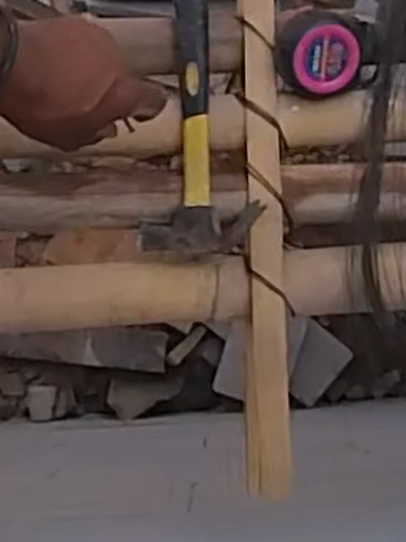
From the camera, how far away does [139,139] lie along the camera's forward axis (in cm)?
71.9

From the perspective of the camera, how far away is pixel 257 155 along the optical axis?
0.721 metres

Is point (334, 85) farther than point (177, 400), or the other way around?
point (177, 400)

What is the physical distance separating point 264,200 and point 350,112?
4.45 inches

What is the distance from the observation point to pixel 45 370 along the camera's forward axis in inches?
110.72

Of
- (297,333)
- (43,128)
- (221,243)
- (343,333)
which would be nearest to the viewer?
(43,128)

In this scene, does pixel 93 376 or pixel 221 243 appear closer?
pixel 221 243

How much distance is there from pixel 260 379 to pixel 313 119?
0.227 m

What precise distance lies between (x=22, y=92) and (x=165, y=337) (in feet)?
7.222

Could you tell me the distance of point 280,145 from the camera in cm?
73.9

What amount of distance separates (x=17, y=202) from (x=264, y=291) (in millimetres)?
223

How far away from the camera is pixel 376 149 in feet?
2.406

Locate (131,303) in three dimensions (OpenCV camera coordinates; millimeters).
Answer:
(-60, 26, 717)

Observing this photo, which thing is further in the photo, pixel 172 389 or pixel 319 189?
pixel 172 389

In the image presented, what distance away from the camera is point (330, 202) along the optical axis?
2.356ft

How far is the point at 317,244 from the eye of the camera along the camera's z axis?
0.743 metres

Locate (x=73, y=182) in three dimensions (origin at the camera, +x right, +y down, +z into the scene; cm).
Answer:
(-11.1, -7.6, 71.9)

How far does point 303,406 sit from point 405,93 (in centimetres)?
209.4

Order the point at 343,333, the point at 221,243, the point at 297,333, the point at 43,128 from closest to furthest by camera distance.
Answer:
the point at 43,128, the point at 221,243, the point at 297,333, the point at 343,333

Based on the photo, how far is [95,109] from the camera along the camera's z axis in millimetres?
514

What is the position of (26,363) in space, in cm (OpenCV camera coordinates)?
(-58.3, 30.0, 284.4)

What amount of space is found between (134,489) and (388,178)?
62.7cm

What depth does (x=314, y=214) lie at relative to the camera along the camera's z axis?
72.1 centimetres
